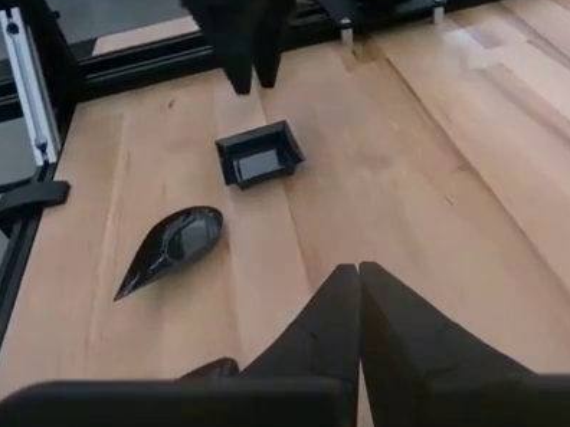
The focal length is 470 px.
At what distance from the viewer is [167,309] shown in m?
0.30

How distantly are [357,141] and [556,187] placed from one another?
15.2 centimetres

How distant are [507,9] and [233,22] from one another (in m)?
0.34

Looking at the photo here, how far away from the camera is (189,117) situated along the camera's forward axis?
1.510ft

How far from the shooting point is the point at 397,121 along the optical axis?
390 millimetres

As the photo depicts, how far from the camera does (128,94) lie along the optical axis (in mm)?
520

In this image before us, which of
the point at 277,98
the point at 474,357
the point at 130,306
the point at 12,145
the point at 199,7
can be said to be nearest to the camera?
the point at 474,357

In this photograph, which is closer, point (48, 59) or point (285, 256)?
point (285, 256)

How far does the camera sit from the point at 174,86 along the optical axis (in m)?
0.51

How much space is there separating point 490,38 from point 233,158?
298 millimetres

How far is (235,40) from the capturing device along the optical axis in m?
0.35

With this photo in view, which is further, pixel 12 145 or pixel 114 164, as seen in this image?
pixel 12 145

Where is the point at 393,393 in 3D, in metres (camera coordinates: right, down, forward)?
(0.018, 0.029, 0.075)

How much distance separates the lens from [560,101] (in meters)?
0.37

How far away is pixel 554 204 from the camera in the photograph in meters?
0.29

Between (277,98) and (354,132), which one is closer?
(354,132)

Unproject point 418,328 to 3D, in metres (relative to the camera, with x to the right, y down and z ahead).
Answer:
(0.021, 0.018, 0.071)

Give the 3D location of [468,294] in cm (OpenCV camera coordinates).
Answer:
(10.5, 4.6, 26.0)

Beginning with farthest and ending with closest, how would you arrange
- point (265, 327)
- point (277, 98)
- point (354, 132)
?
point (277, 98), point (354, 132), point (265, 327)

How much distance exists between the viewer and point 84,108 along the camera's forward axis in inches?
20.20

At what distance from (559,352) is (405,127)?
21.6 cm

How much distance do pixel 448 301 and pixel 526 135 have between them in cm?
16.8

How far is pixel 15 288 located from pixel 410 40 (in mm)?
429
